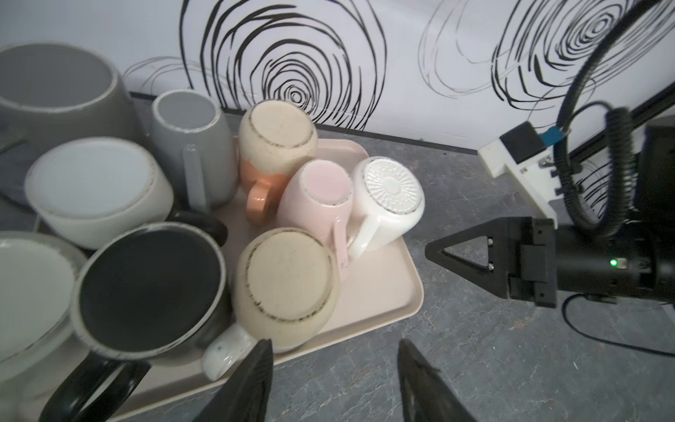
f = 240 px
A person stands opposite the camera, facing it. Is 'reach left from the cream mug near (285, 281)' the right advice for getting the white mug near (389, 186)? yes
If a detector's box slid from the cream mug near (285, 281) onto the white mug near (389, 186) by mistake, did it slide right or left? right
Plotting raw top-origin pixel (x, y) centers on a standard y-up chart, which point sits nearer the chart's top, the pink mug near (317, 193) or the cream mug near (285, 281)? the cream mug
